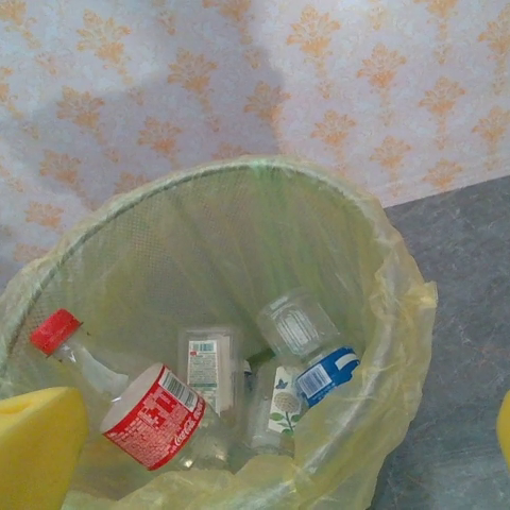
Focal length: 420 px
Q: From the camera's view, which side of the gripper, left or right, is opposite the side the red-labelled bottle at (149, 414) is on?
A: right
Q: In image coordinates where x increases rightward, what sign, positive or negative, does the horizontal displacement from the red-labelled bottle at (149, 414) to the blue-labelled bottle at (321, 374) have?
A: positive
